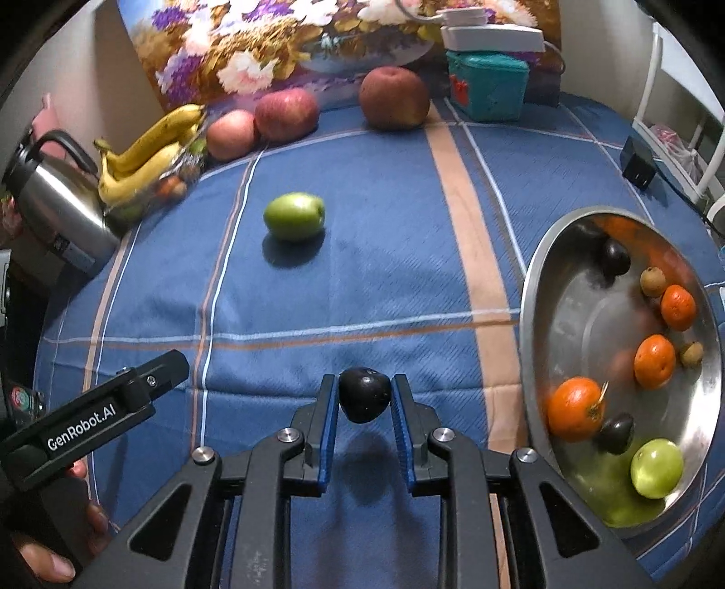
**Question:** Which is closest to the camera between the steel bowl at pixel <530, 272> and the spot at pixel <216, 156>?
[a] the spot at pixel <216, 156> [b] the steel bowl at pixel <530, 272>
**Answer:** b

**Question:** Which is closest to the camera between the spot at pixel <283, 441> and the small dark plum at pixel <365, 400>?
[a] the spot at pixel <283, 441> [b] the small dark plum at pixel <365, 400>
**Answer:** a

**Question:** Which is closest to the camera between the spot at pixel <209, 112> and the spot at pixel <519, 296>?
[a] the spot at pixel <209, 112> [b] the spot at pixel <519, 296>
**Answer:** b

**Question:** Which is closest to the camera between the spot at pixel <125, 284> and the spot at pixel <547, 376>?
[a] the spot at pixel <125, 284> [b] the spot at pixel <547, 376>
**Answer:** b

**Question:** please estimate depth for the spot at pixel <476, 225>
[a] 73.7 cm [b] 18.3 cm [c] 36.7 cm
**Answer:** b

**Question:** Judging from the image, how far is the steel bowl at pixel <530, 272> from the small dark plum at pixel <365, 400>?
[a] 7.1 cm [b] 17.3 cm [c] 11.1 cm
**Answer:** c

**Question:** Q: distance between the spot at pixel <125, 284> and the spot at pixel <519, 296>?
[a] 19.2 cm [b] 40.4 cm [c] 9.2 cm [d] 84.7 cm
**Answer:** b

